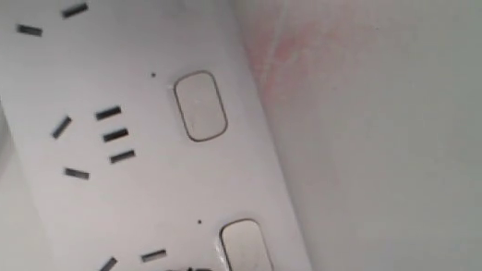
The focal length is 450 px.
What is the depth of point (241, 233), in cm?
11.7
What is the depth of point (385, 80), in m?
0.131
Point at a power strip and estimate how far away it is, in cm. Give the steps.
Location: (134, 110)
Edges: (45, 226), (275, 155)
Size in pixels = √((275 − 45)² + (226 − 155)²) = 241 px
Real size ≈ 6.4 cm
Depth = focal length × real size ÷ size in pixels = 450 × 6.4 ÷ 241 = 12.0 cm
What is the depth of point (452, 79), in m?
0.128
